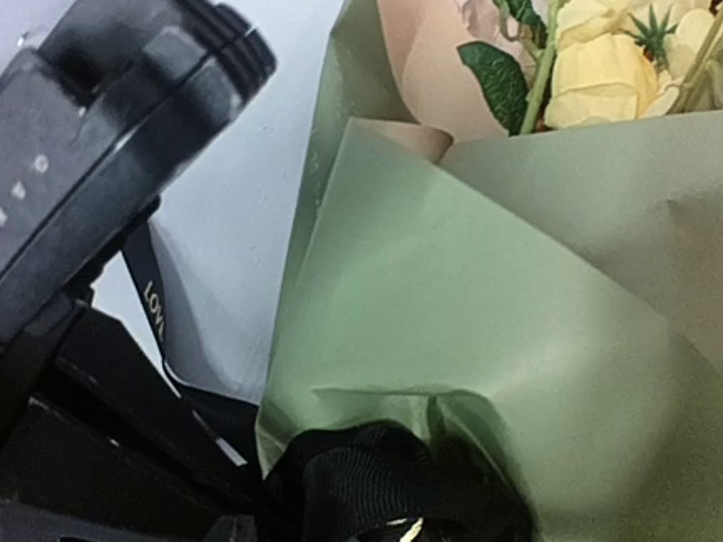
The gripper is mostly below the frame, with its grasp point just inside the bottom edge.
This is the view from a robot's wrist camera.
Does the olive-green paper seen at 471,300 appear on the left or right relative to the tool tip?
Right.
Am I supposed to move up or down in my camera frame to point at the olive-green paper seen at 471,300?
Up.
how far forward along the approach axis is the olive-green paper seen at 471,300 relative to the finger tips
Around 0.017 meters.
